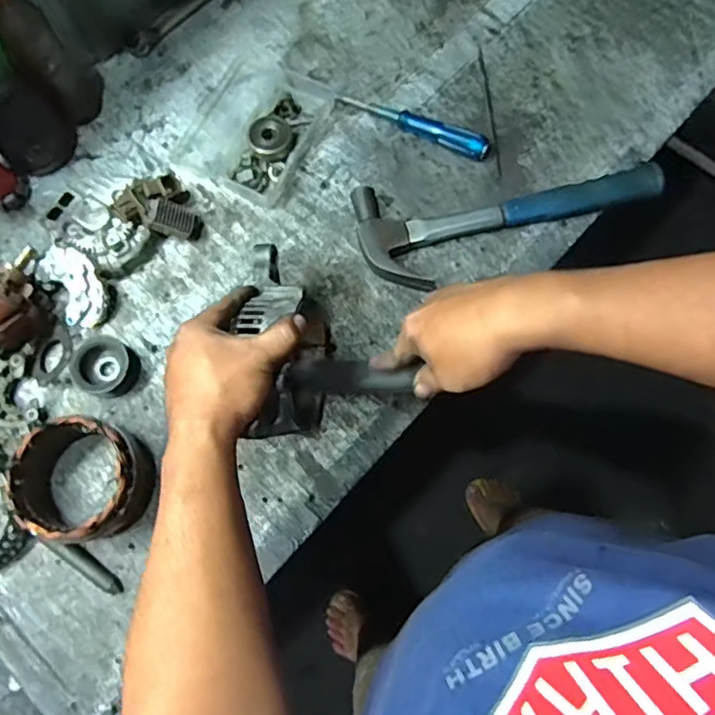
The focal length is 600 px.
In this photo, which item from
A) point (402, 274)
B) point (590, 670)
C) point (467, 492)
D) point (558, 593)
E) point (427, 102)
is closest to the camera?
point (590, 670)

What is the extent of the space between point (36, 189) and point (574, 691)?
2.383ft

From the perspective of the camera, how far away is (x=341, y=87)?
0.720 metres

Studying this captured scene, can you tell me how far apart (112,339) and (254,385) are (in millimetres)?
237

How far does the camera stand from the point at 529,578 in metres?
0.357

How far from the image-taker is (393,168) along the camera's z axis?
0.702m

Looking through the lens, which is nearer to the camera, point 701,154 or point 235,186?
point 235,186

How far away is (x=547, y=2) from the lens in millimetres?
756

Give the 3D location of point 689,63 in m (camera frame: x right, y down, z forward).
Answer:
(0.400, -0.355, 0.731)

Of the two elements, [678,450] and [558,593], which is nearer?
[558,593]

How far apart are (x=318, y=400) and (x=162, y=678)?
318 mm

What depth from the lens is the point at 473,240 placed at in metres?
0.672

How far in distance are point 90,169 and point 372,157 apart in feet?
1.089

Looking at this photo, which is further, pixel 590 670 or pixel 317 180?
pixel 317 180

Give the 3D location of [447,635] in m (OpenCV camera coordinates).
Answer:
(0.055, 0.169, 0.372)

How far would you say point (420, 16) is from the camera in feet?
2.467

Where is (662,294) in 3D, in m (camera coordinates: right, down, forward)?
(0.179, -0.038, 0.358)

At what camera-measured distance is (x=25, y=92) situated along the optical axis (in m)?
0.630

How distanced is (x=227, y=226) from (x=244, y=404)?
0.295 meters

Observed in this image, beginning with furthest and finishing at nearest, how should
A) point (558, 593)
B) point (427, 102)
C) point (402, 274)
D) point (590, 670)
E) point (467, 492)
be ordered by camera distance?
1. point (467, 492)
2. point (427, 102)
3. point (402, 274)
4. point (558, 593)
5. point (590, 670)

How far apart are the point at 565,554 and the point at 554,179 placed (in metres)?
0.464

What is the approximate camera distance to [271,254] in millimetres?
574

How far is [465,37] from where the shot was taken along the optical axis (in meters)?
0.742
